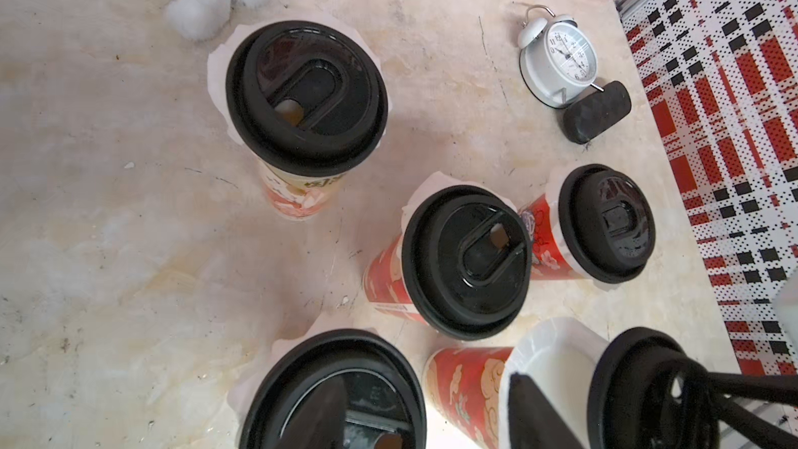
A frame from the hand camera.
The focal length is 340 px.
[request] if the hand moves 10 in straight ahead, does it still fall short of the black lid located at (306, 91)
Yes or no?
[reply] no
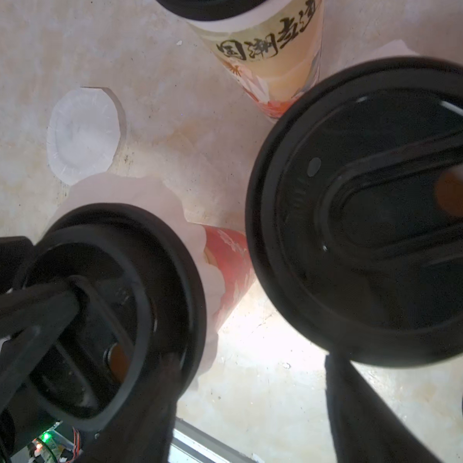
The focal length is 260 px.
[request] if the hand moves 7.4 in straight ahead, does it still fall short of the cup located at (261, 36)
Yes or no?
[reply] no
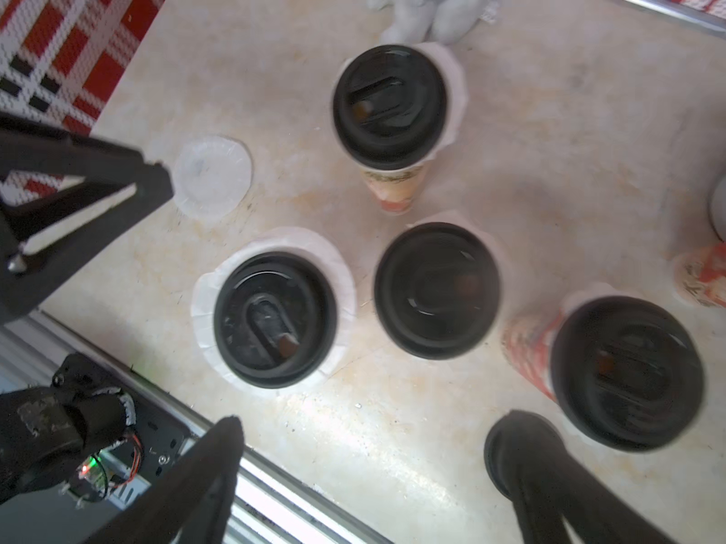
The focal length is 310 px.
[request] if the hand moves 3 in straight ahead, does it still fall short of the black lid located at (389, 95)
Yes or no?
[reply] yes
